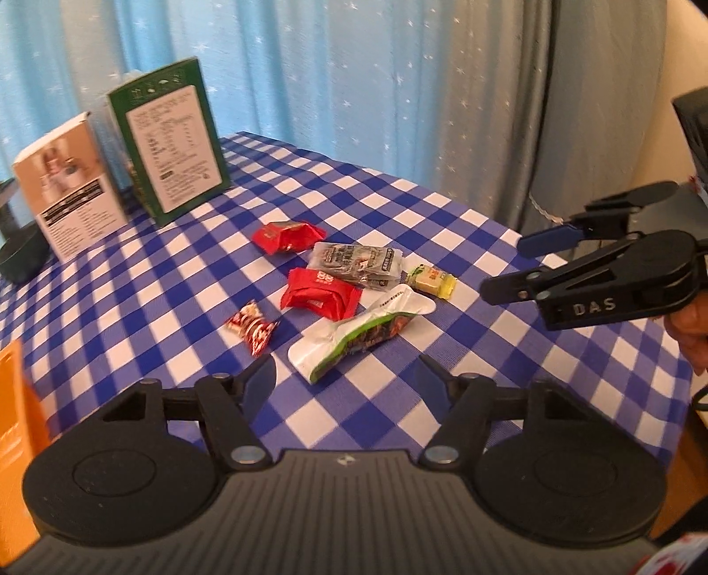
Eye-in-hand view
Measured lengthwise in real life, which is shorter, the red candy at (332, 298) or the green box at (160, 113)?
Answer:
The red candy
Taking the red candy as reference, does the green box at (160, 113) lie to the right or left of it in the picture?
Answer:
Left
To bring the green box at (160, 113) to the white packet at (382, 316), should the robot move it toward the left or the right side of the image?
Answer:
Right
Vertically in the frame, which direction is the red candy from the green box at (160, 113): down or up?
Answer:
Down
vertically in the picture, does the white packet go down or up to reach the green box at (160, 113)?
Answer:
Up
